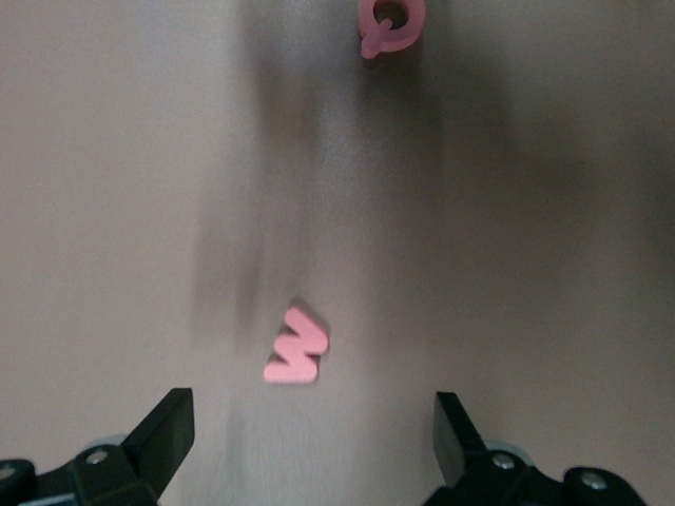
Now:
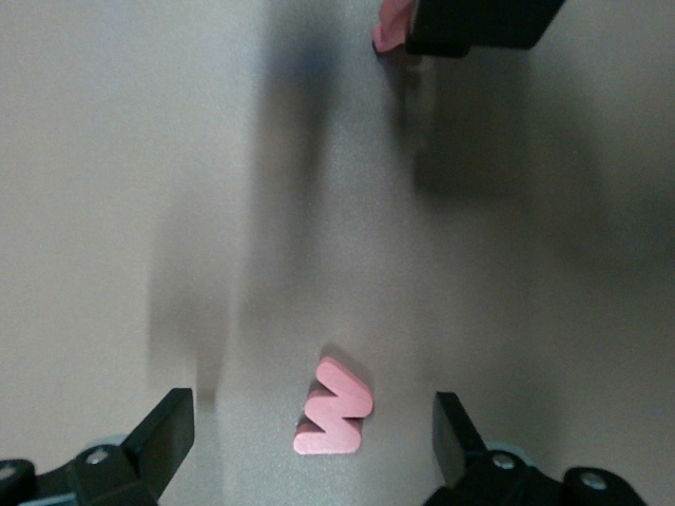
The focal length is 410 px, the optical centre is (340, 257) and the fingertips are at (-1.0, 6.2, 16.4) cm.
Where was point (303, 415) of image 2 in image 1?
[273, 351]
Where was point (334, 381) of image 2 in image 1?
[299, 324]
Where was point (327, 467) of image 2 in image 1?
[290, 394]
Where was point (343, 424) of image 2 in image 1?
[304, 359]
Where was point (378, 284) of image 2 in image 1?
[337, 250]
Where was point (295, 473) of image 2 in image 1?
[264, 398]
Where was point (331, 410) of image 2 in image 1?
[295, 347]
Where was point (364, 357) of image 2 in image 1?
[323, 308]
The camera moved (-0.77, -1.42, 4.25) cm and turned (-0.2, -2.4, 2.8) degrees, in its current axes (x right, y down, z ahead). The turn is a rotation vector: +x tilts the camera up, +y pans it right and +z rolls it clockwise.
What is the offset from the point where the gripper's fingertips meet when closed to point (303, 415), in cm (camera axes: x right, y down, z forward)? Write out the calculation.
In image 1: (273, 351)
Lens distortion: small
Without the rotation = (273, 351) rotated by (0.2, 2.4, -2.8) degrees = (295, 352)
Disparity in y = 352 - 415 = -63 px
Pixels from centre = 352 - 257 = 95 px
Depth = (focal length * move down - pixels from centre * move ahead) / disparity = (410 * (-1.42) - 95 * 4.25) / (-63) = (-582.2 - 403.75) / (-63) = -985.95 / (-63) = 15.7 cm
Right of the camera = (x - centre x) * depth / focal length = (303 - 340) * 15.7 / 410 = -1.4 cm
Down from the camera = (y - centre y) * depth / focal length = (415 - 257) * 15.7 / 410 = 6.1 cm
From the fingertips = (right, down, depth) - fingertips = (-1.4, 6.1, 15.7) - (-1.0, 6.2, 16.4) = (-0.4, -0.1, -0.7) cm
Between the fingers? yes
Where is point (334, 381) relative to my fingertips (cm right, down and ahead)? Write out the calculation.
In image 1: (299, 324)
Lens distortion: small
Without the rotation = (299, 324) rotated by (0.2, 2.4, -2.8) degrees = (320, 324)
Disparity in y = 324 - 381 = -57 px
Pixels from centre = 324 - 257 = 67 px
Depth = (focal length * move down - pixels from centre * move ahead) / disparity = (410 * (-1.42) - 67 * 4.25) / (-57) = (-582.2 - 284.75) / (-57) = -866.95 / (-57) = 15.2 cm
Right of the camera = (x - centre x) * depth / focal length = (334 - 340) * 15.2 / 410 = -0.2 cm
Down from the camera = (y - centre y) * depth / focal length = (381 - 257) * 15.2 / 410 = 4.6 cm
From the fingertips = (right, down, depth) - fingertips = (-0.2, 4.6, 15.2) - (-1.0, 6.2, 16.4) = (0.8, -1.6, -1.2) cm
Between the fingers? maybe
